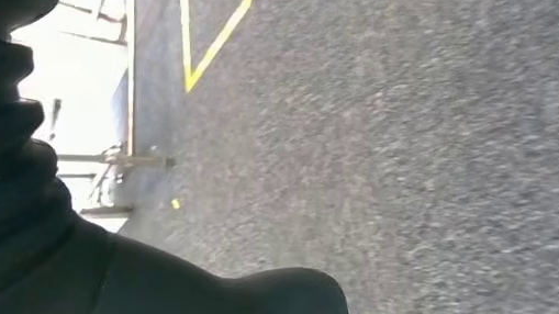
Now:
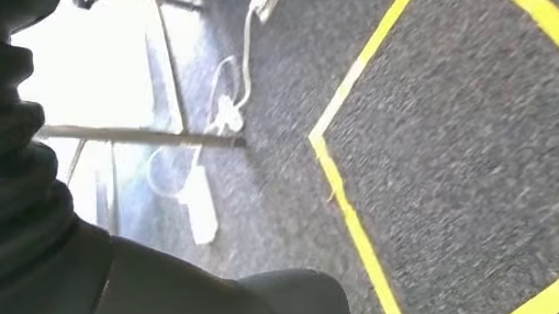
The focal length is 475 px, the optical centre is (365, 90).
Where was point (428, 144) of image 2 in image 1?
[448, 177]
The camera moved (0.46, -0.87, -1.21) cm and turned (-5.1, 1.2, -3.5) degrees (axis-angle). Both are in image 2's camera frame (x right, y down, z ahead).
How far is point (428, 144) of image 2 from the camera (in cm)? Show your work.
Match in image 1: (448, 177)
Lens distortion: small
Without the rotation = (448, 177) rotated by (5.1, -1.2, 3.5) degrees = (433, 138)
Parallax in y = 138 - 144 = -6 px, too small to triangulate
Estimated depth ≈ 65.2 cm
